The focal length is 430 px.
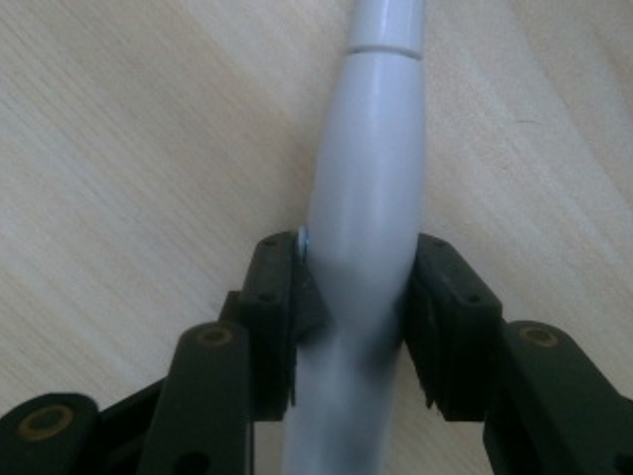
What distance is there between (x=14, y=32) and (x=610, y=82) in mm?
144

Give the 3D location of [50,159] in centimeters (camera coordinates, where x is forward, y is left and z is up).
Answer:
(11.0, 6.9, 2.0)

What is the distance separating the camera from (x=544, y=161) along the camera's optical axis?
10.7 cm

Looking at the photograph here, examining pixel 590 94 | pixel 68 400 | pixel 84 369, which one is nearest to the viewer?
pixel 68 400

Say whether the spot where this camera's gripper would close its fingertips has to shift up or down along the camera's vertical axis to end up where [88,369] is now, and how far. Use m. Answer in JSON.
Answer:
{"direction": "down", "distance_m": 0.032}

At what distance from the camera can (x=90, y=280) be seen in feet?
0.386

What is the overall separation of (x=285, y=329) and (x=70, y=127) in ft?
0.261

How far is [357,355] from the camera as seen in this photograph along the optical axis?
88 millimetres

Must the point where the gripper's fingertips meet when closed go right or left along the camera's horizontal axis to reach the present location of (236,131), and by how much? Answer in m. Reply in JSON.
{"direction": "left", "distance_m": 0.027}

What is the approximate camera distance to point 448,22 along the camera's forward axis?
100 millimetres

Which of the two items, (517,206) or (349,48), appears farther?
(517,206)

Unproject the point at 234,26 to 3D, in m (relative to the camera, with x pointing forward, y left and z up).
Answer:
(0.101, 0.019, 0.050)

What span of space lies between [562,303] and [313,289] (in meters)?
0.073

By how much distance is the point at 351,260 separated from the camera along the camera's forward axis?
8.4cm

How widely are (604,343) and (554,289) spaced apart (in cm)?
2.2

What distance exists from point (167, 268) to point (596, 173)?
4.47 inches

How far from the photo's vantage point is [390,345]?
0.291 feet

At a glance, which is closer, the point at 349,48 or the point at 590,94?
the point at 349,48

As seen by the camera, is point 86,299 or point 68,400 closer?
point 68,400

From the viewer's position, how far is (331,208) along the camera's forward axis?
8.4 centimetres

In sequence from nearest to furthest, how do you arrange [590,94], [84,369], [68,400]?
[68,400], [590,94], [84,369]

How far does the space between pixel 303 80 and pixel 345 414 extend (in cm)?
7.7

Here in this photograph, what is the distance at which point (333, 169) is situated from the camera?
8.3 centimetres

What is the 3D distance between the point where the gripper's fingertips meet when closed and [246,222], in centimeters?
2.7

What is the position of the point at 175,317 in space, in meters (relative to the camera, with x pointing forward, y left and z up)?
(0.120, 0.040, -0.022)

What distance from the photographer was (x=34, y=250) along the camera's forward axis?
0.380 feet

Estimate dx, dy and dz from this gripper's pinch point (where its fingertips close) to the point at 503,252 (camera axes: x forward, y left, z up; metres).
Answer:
(0.001, -0.042, 0.003)
